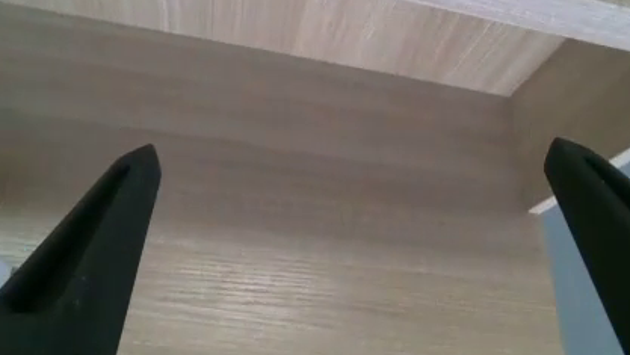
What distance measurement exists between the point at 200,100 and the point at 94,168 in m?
0.115

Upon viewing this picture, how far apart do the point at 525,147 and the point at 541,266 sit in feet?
0.403

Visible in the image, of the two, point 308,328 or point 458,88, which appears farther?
point 458,88

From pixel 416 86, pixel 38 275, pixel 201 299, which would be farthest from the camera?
pixel 416 86

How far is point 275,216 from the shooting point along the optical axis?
43.5cm

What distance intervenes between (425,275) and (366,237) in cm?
6.3

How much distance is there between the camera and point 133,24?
1.566 feet

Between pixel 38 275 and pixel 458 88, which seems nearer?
pixel 38 275

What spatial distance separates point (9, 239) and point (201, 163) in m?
0.160

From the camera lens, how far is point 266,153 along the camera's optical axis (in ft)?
1.515

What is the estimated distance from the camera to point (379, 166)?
0.487 m

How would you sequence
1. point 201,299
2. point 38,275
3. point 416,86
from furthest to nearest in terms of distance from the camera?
point 416,86
point 201,299
point 38,275

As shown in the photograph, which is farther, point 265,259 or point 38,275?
point 265,259

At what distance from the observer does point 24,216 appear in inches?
15.04

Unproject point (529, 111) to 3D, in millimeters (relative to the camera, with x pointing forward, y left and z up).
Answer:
(509, -224, 69)

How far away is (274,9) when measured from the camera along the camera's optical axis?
1.503 feet

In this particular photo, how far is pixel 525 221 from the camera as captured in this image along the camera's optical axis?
0.496 metres

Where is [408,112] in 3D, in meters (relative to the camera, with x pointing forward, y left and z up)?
(0.528, -0.102, 0.069)

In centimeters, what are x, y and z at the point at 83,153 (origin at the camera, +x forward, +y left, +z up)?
(41.7, 19.6, 2.0)

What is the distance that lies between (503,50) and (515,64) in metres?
0.026

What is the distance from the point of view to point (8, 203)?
383 mm

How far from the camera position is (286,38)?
0.488 meters

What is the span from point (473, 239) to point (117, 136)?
343mm
